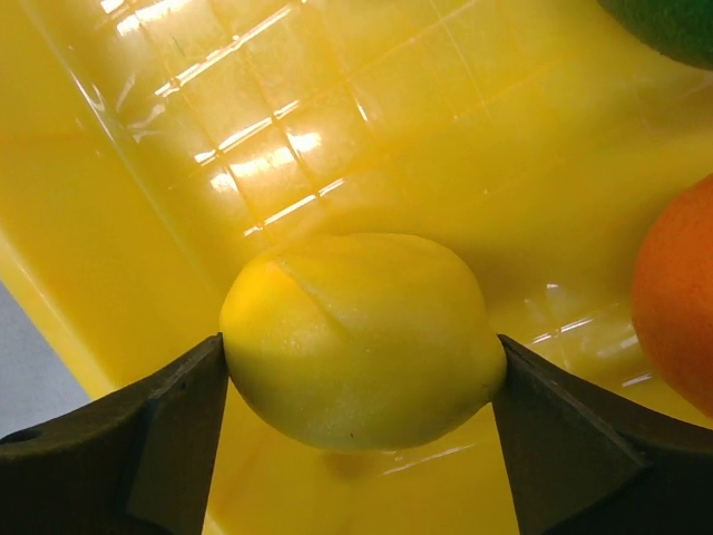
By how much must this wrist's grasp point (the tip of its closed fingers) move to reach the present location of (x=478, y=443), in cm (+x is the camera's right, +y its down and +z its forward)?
(4.7, 4.0, 3.9)

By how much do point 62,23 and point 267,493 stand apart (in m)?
0.173

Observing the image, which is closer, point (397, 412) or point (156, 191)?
point (397, 412)

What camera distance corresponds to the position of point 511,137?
15.2 cm

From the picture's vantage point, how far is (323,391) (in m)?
0.121

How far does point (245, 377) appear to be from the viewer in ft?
0.433

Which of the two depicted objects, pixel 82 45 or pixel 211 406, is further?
pixel 82 45

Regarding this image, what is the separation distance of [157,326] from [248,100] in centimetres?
8.0

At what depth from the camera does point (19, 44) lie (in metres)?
0.152

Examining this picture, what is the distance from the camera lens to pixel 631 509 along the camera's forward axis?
7.2 cm

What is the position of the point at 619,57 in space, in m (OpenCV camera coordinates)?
(0.077, -0.061, 0.139)

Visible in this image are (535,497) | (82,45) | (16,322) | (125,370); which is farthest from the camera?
(16,322)

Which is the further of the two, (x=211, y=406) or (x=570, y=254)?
(x=570, y=254)

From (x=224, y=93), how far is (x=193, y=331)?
0.081m

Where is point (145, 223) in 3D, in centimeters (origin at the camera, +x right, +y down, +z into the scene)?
(-7.3, -1.5, 16.9)

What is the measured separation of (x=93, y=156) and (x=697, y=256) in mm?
178

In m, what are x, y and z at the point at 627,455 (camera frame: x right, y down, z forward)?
(0.042, 0.029, 0.072)

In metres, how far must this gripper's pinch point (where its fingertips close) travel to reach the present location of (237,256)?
0.065

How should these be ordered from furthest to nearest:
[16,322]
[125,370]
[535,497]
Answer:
[16,322] > [125,370] > [535,497]

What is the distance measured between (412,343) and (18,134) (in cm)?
12.6

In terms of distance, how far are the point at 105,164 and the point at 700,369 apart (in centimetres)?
18.4

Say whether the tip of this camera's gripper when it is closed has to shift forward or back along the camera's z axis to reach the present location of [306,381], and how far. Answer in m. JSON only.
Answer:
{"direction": "back", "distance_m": 0.026}

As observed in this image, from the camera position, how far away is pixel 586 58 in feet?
0.462

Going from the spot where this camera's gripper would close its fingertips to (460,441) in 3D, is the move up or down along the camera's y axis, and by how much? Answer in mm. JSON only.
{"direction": "down", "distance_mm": 41}

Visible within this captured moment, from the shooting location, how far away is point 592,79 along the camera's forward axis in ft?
0.468

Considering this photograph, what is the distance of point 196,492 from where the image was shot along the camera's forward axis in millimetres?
119

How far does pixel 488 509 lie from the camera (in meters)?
0.161
